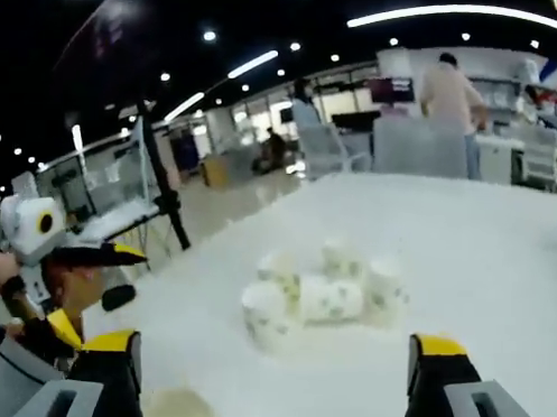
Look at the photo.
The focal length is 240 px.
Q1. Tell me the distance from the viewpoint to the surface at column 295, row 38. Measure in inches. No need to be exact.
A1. Estimated at 141 in.

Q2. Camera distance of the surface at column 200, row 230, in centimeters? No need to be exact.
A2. Its depth is about 311 cm.

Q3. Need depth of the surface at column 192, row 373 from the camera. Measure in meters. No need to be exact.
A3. It's roughly 0.25 m from the lens.

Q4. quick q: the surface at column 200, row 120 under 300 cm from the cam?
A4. nope

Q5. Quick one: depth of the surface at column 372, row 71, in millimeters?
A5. I'd say 4632 mm.

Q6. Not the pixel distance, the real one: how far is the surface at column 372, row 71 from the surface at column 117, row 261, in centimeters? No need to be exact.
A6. About 602 cm.

